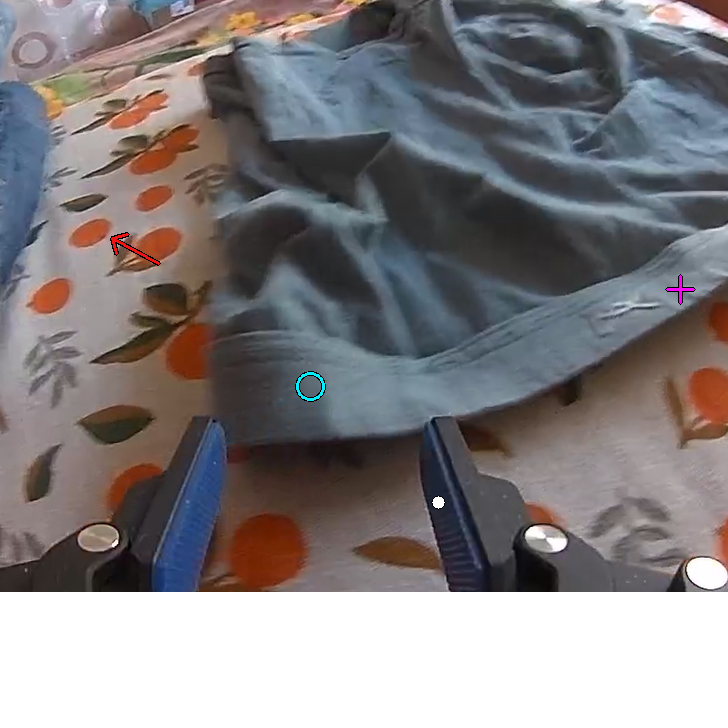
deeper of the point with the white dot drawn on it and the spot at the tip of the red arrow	The spot at the tip of the red arrow
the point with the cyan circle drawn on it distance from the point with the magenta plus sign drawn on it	119 mm
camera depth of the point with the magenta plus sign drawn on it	159 mm
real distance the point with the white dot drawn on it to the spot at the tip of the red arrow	188 mm
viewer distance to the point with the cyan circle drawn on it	140 mm
